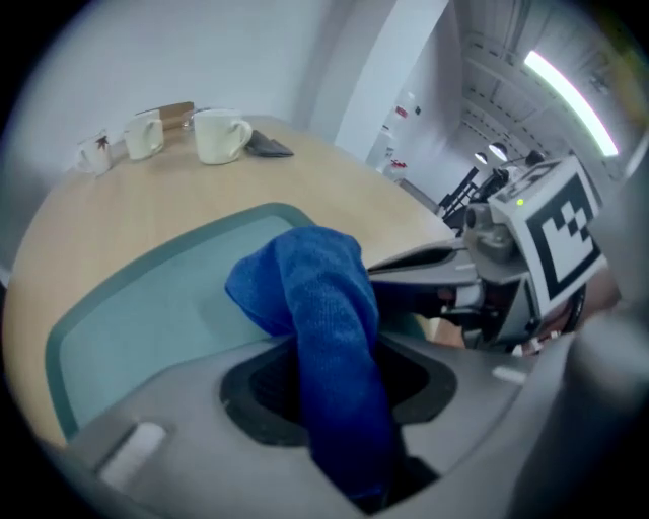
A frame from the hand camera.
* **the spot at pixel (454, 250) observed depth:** 11.3 cm
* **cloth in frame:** Yes
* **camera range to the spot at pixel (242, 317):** 10.5 cm
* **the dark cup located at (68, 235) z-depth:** Not in this picture
